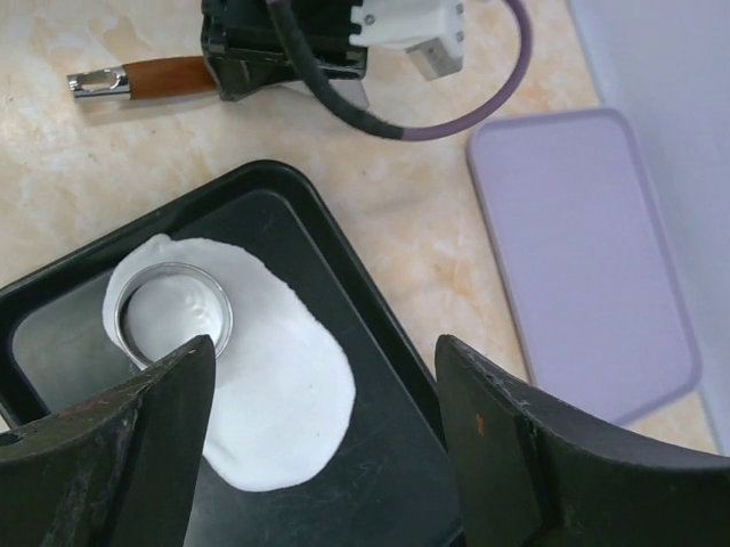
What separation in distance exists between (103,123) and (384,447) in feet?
1.025

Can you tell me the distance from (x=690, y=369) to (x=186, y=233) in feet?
1.701

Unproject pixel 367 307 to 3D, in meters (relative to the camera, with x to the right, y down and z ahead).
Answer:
(0.002, 0.026, 0.380)

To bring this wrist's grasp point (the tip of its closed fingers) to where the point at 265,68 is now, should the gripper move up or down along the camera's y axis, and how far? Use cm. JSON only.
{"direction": "up", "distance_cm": 15.8}

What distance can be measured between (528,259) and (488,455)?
38.5 centimetres

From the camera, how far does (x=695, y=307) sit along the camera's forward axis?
1.781 ft

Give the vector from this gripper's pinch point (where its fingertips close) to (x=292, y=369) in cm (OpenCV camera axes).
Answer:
(-4.0, 4.7, 20.2)

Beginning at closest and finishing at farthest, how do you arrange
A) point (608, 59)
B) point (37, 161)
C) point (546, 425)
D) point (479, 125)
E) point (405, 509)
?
point (546, 425) < point (37, 161) < point (405, 509) < point (479, 125) < point (608, 59)

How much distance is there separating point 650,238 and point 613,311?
103 millimetres

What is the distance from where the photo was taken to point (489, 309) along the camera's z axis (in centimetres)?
44.1

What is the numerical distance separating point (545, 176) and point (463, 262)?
13.4 centimetres

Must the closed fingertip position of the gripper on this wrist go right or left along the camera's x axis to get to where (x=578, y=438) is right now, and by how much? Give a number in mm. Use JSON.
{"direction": "right", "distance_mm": 45}

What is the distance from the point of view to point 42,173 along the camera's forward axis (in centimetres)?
31.1

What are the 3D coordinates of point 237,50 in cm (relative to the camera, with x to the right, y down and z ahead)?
(-7.8, -13.6, 29.6)

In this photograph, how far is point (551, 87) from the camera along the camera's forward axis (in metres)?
0.520

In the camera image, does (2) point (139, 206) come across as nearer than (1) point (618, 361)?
Yes

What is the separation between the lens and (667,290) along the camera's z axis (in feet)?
1.751

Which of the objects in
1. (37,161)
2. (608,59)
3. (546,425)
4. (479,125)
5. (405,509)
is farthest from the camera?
(608,59)

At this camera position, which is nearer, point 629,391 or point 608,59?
point 629,391

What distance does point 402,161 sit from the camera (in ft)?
1.404

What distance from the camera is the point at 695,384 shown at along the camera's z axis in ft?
1.707

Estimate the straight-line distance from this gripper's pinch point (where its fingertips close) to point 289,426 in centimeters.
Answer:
21.5

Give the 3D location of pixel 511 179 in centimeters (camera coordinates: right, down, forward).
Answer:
(13.7, -8.8, 47.1)

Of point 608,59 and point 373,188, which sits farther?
point 608,59

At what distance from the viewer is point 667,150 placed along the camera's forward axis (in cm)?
52.5

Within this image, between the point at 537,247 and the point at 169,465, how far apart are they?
0.423 metres

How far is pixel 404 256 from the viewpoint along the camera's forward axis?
0.414m
